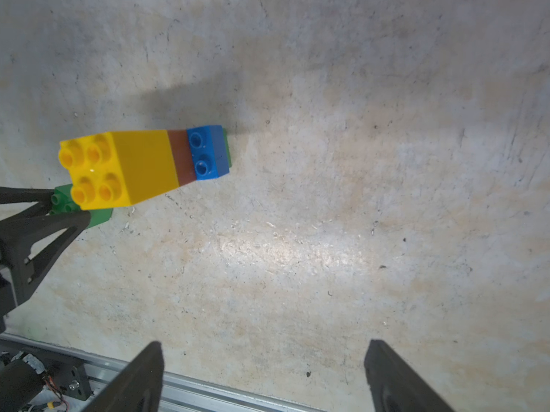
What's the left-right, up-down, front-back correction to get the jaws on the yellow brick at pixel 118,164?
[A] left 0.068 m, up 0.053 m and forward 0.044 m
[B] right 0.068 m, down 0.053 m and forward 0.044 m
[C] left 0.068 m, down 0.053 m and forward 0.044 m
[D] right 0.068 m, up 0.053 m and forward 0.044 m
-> [A] left 0.068 m, up 0.053 m and forward 0.044 m
